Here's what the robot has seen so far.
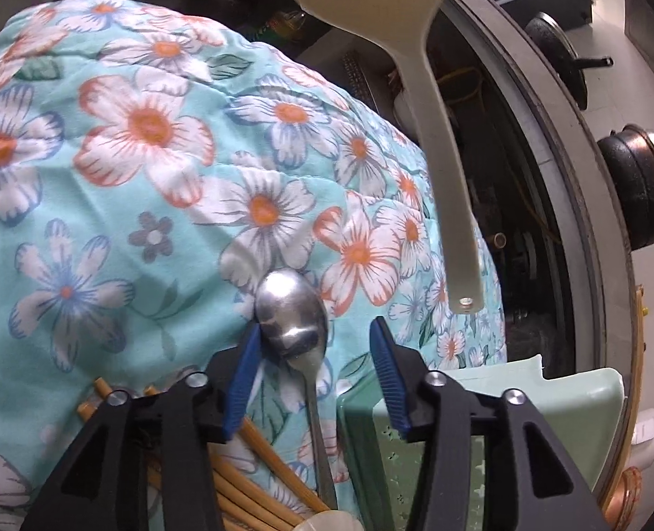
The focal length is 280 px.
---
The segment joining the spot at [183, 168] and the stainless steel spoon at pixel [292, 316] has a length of 7.8 cm.
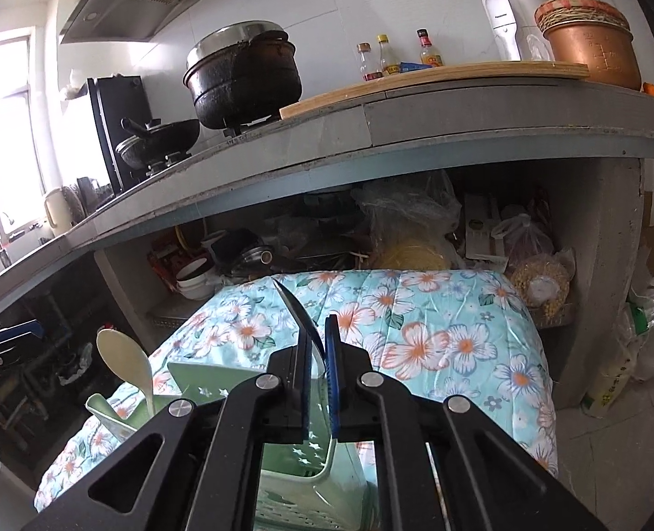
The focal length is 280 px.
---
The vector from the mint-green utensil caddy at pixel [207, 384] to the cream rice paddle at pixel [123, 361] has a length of 8.5 cm.
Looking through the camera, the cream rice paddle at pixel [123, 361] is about 17.5 cm away.
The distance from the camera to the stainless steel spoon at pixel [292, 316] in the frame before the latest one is 11.7 cm.
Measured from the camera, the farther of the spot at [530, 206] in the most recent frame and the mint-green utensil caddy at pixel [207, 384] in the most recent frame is the spot at [530, 206] in the most recent frame.
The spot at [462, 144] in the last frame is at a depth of 31.8 cm.
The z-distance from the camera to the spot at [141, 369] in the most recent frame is 18.1 cm.
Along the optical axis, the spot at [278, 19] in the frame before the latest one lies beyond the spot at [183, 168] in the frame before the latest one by 60.7 cm.
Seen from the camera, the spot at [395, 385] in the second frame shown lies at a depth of 7.4 cm.
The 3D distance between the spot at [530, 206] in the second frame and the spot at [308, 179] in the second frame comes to 61.5 cm.
